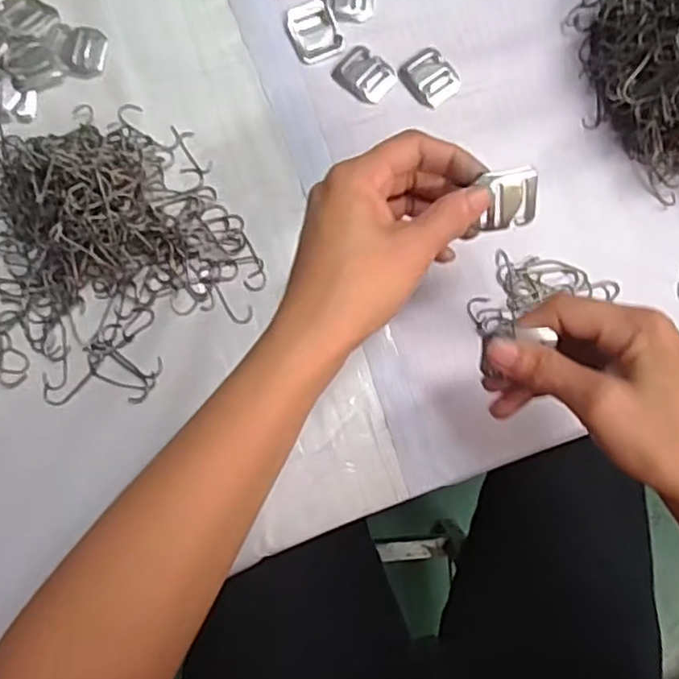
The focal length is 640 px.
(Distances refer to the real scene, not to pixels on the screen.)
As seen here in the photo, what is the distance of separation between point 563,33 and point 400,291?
266 millimetres

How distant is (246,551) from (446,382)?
6.16 inches

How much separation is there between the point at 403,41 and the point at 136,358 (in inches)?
10.47

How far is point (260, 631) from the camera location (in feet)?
1.551

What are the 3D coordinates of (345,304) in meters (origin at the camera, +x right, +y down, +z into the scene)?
(0.004, -0.015, 0.275)

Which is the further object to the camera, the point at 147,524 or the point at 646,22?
the point at 646,22

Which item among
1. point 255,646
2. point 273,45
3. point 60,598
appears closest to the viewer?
point 60,598

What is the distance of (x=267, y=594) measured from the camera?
484 mm

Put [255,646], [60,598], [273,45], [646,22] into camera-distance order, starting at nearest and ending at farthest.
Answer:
[60,598] < [646,22] < [273,45] < [255,646]

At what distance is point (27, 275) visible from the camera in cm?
40.3

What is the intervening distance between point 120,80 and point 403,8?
0.189 m

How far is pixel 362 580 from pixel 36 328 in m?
0.304

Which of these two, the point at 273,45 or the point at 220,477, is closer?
the point at 220,477

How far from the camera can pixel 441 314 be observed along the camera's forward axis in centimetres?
40.0

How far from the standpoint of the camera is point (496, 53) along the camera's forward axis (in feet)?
1.386

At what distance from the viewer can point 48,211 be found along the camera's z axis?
0.379 meters

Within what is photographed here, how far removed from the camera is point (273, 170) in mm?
414

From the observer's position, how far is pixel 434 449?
0.392 m

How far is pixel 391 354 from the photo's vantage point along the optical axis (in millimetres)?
395

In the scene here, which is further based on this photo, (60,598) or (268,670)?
(268,670)

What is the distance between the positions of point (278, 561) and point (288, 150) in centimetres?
30.2

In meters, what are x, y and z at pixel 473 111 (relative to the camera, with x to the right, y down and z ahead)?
(0.089, -0.150, 0.418)

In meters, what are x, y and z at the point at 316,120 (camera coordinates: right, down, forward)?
(-0.013, -0.140, 0.416)
